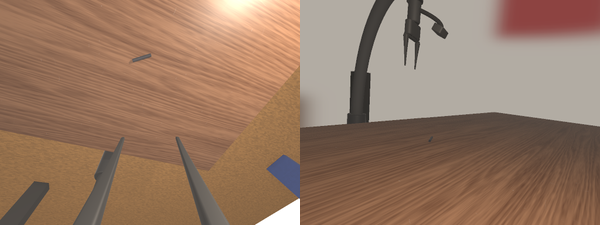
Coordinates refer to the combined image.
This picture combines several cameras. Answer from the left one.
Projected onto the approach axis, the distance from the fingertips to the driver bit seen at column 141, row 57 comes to 239 millimeters.
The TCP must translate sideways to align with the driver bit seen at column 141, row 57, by 22 millimeters left.
